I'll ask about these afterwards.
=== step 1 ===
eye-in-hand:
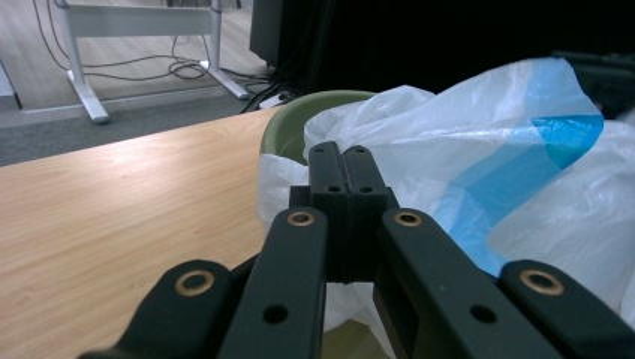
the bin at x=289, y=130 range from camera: 10.0 inches
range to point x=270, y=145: 8.1 inches
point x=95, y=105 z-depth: 59.1 inches
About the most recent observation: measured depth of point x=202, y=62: 83.3 inches
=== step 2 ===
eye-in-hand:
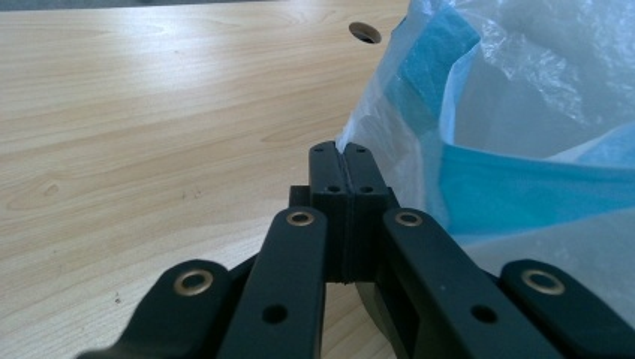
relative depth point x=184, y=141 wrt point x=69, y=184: 1.8 inches
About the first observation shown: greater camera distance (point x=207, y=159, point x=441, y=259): point x=207, y=159
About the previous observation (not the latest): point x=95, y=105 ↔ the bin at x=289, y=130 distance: 64.4 inches
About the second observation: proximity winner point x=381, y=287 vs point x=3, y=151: point x=381, y=287
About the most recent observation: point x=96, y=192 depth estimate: 8.8 inches
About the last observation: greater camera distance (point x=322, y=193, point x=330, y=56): point x=330, y=56
